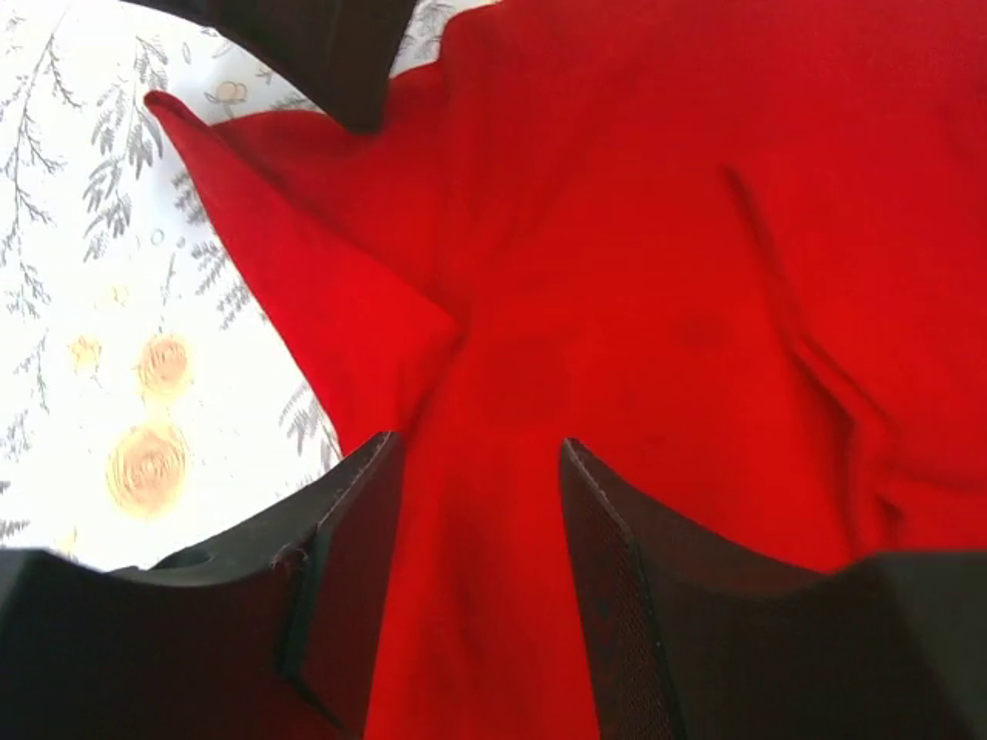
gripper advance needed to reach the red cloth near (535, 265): 4 inches.
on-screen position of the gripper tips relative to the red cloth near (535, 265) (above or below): Below.
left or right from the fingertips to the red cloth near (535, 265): Right.
